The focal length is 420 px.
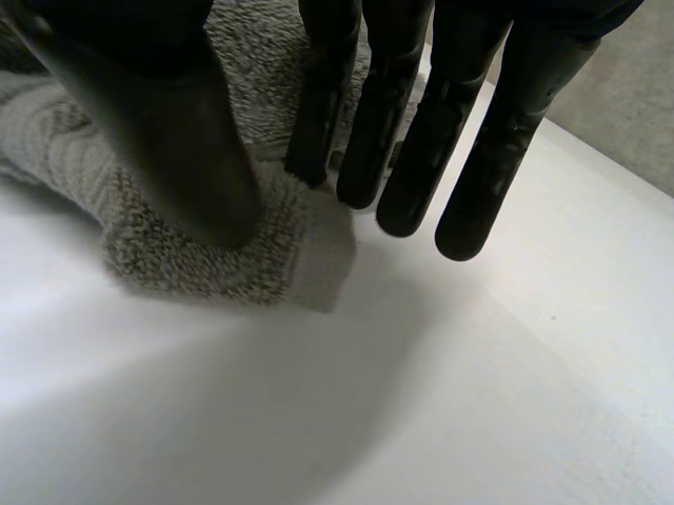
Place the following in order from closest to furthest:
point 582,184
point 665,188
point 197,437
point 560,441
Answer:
1. point 197,437
2. point 560,441
3. point 582,184
4. point 665,188

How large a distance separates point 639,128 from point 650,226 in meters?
0.264

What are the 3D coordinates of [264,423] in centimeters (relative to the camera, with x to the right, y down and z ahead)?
(-1.9, 4.8, 11.5)

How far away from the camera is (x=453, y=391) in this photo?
14.0 centimetres

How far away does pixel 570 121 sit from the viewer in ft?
2.056

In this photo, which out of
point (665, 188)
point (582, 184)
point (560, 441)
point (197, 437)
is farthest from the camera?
point (665, 188)

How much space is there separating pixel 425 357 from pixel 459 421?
0.078 feet

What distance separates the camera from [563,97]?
62.5cm

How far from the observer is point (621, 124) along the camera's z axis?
58.3 centimetres

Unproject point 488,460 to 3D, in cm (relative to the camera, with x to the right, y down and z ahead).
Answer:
(4.8, 6.5, 12.6)

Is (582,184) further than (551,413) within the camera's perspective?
Yes

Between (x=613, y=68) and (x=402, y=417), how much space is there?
65.6cm

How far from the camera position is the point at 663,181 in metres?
0.565

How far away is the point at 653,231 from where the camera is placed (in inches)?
14.98

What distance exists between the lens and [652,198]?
49.9 centimetres

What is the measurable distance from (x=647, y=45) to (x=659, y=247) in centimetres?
36.3

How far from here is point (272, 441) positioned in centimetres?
11.2

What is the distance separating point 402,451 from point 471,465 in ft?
0.073

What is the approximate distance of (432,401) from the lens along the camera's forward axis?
13.7 centimetres

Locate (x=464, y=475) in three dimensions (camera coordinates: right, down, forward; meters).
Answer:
(0.039, 0.067, 0.121)

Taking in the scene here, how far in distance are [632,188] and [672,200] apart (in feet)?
0.328

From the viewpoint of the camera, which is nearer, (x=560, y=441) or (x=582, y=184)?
(x=560, y=441)

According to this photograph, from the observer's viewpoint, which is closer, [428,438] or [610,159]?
[428,438]
